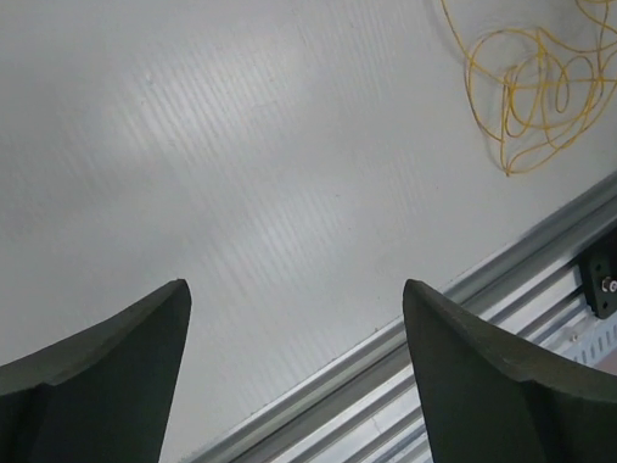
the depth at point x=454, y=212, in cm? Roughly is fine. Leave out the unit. 35
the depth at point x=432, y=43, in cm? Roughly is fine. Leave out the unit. 31
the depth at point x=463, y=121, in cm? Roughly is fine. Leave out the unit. 33
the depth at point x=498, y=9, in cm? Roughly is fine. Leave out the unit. 33
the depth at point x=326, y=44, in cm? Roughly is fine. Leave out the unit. 28
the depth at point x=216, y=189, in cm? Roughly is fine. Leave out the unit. 27
